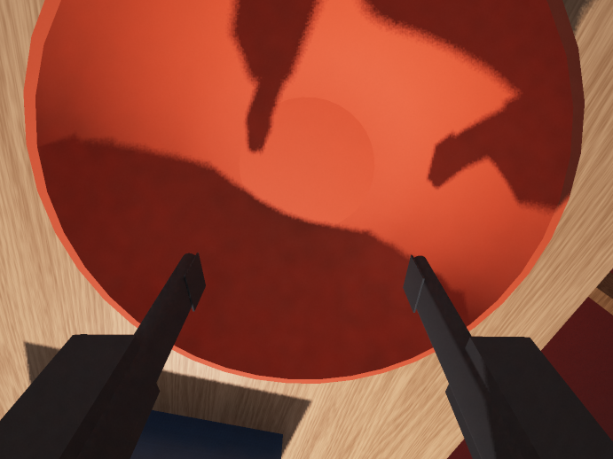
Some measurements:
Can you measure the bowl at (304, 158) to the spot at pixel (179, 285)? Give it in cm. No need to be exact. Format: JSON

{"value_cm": 8}

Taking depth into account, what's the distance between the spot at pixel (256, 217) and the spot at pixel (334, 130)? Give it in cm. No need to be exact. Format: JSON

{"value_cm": 6}

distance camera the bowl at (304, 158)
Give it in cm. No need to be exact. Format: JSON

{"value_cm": 14}

